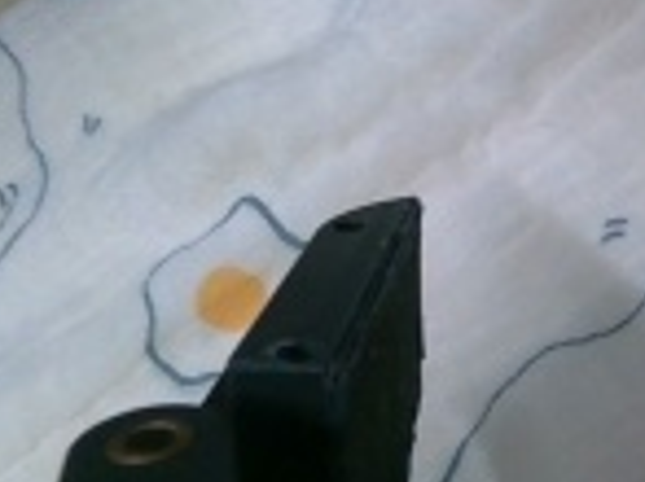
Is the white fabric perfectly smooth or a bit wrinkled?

A bit wrinkled

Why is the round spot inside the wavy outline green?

The round spot is actually orange-yellow, not green.

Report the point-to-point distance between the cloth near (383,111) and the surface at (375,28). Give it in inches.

0.6 inches.

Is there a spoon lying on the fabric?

No, there is no spoon in view.

